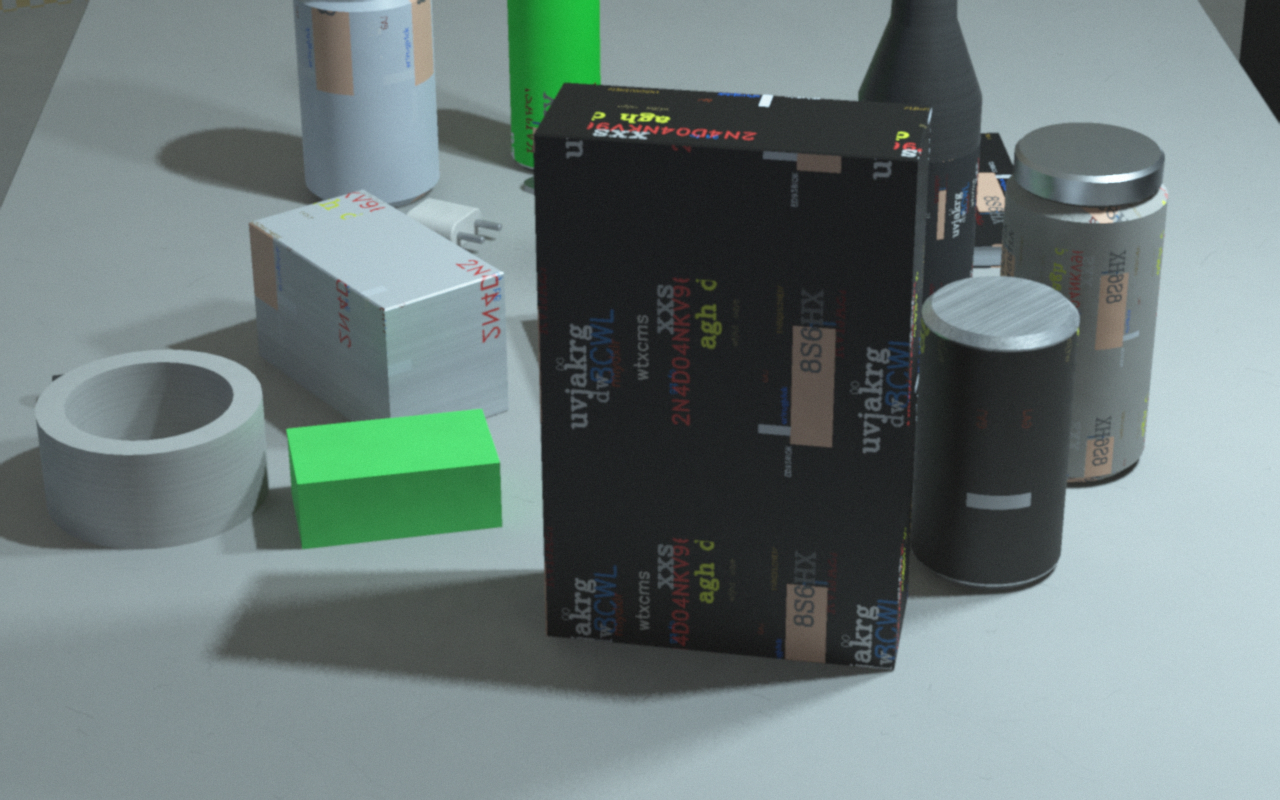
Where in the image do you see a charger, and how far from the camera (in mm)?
(452, 221), 1457 mm

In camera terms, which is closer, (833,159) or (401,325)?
(833,159)

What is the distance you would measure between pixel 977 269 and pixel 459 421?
352mm

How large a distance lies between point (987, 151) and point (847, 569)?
20.79 inches

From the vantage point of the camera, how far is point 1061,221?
1.169m

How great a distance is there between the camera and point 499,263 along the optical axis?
144.7 cm

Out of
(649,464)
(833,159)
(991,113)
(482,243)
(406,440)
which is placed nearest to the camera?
(833,159)

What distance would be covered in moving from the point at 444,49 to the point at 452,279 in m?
0.514

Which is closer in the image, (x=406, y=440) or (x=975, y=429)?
(x=975, y=429)

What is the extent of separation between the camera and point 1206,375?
132.7 cm

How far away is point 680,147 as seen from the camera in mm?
1005

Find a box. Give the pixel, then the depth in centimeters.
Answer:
[729,368], 104.5 centimeters

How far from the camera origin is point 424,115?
149.9cm

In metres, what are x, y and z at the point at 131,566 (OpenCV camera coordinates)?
(-0.223, 0.073, 1.172)

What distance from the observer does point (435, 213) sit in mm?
1466

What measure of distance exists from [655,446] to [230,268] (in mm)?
449

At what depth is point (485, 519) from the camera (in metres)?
1.196

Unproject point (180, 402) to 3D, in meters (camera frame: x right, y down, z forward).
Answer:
(-0.215, 0.001, 1.250)

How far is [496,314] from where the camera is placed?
1.270 m
